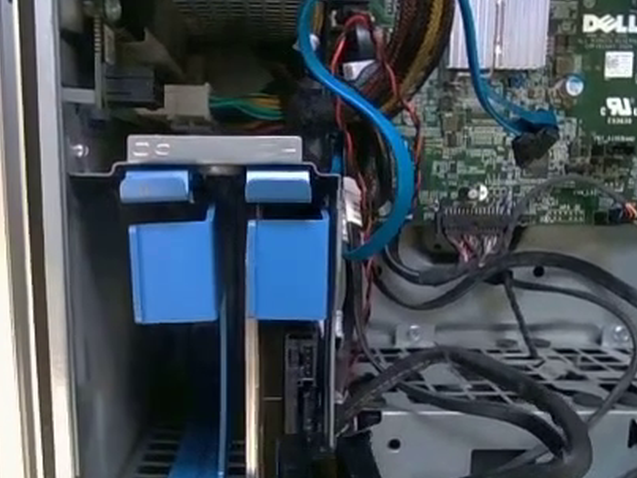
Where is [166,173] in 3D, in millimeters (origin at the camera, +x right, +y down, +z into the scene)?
(-38, -16, 156)

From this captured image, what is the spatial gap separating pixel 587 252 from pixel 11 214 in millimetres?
288

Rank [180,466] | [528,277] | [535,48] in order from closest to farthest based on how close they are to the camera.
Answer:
[180,466]
[535,48]
[528,277]

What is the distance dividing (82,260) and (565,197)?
0.768 feet

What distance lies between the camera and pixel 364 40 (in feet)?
0.839

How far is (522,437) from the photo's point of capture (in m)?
0.234

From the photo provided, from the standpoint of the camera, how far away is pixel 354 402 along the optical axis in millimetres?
230

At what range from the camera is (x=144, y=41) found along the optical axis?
7.47 inches

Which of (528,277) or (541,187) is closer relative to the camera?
(541,187)

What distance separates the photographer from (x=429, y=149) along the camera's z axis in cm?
29.9

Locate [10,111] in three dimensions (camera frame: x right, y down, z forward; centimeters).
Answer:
(-15.0, -6.2, 29.6)

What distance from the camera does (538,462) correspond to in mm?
228

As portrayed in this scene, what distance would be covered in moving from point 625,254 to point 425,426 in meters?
0.163

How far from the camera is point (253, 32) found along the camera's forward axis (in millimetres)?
263

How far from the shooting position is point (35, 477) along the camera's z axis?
1.015ft

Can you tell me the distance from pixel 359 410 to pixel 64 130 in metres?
0.142

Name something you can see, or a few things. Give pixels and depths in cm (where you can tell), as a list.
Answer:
- bright blue round cable (373, 119)
- disk (294, 386): 17.0 cm

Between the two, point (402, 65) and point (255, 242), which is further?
point (402, 65)
